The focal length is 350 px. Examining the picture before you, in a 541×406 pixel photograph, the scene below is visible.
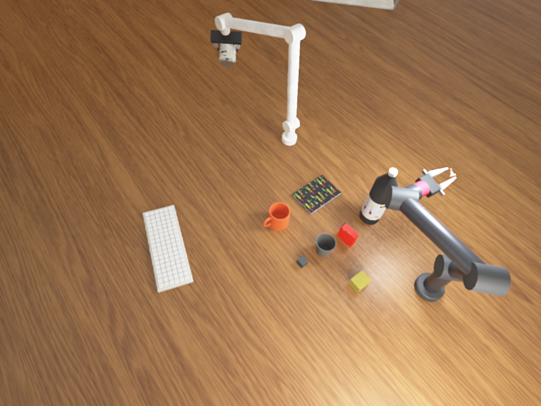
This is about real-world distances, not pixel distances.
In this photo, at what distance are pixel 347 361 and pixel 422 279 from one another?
0.430 m

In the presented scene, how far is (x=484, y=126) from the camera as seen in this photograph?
190.0cm

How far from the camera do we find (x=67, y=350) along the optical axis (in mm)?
1179

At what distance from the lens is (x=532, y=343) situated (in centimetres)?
127.3

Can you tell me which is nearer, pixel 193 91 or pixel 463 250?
pixel 463 250

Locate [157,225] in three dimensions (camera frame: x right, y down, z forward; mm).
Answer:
(-462, 92, 1443)

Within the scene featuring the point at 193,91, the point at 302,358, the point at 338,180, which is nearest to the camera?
the point at 302,358

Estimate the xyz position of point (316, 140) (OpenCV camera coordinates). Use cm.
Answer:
(23.3, -31.4, 177.6)

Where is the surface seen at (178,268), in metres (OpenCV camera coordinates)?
(-0.350, 0.250, 1.341)

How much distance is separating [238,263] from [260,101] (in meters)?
0.948

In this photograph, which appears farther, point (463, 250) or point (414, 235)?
point (414, 235)

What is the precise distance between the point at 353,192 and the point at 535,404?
973 millimetres

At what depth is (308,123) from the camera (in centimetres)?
184.0

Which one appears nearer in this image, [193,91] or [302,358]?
[302,358]

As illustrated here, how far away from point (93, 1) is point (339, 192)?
84.47 inches

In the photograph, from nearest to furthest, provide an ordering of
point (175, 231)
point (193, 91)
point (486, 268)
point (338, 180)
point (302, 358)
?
point (486, 268) → point (302, 358) → point (175, 231) → point (338, 180) → point (193, 91)

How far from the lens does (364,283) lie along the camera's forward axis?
1321 mm

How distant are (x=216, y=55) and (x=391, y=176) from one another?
4.523 feet

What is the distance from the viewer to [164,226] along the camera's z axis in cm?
143.9

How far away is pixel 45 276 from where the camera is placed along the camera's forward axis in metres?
1.315

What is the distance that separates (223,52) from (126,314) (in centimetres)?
127.0

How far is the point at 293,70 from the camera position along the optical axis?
1.432 m

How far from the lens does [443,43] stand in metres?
2.324
